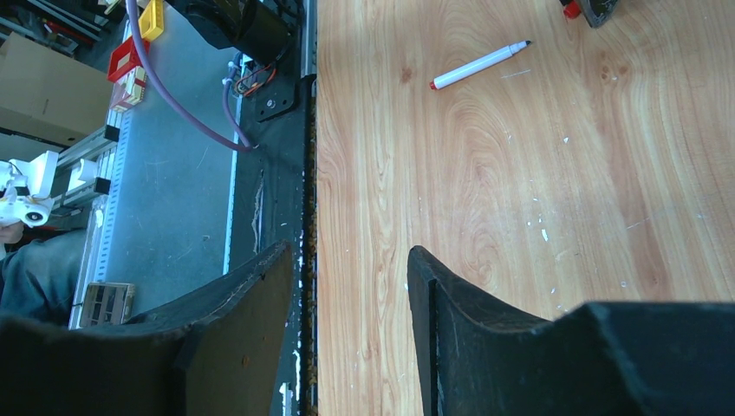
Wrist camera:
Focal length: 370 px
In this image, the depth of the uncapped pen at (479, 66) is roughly 31.3 cm.
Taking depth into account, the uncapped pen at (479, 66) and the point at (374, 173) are 13.2 cm apart.
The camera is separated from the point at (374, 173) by 35.8 cm.
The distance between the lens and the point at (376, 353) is 31.5 cm.
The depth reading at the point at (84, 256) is 70.6 cm.
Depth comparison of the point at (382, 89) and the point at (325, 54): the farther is the point at (325, 54).
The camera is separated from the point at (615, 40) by 26.1 cm.
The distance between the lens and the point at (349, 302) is 34.2 cm.
